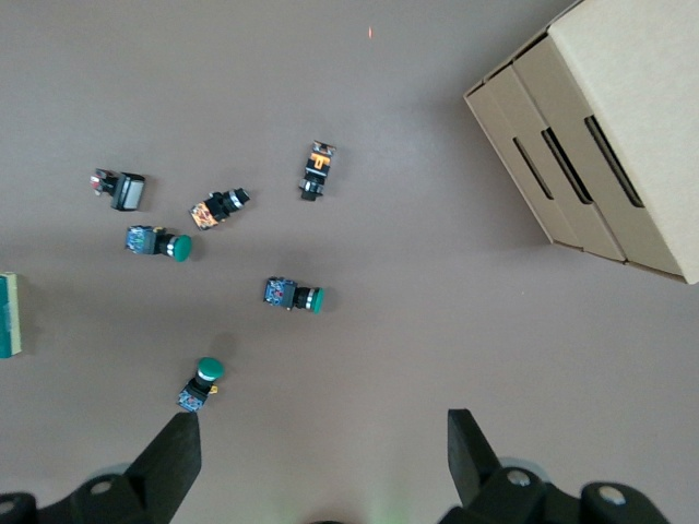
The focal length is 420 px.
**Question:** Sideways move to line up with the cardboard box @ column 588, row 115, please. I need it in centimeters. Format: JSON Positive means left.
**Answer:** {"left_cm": -20.2}

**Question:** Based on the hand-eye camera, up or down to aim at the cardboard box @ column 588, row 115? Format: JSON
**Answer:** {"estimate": "up"}

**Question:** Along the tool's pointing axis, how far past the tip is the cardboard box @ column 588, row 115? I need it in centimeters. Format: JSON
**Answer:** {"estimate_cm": 19.0}

